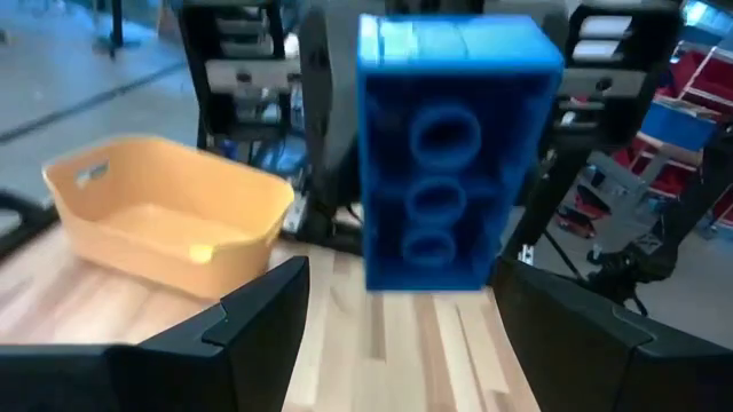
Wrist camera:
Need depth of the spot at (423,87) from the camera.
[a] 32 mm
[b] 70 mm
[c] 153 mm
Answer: b
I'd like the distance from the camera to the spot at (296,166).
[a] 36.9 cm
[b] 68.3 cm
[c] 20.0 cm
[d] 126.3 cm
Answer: b
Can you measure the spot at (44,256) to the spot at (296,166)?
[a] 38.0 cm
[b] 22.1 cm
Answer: a
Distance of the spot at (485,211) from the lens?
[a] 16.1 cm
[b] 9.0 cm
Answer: b
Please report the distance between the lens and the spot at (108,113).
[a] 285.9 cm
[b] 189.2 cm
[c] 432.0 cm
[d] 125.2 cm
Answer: a
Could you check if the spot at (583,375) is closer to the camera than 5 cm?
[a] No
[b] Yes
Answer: a
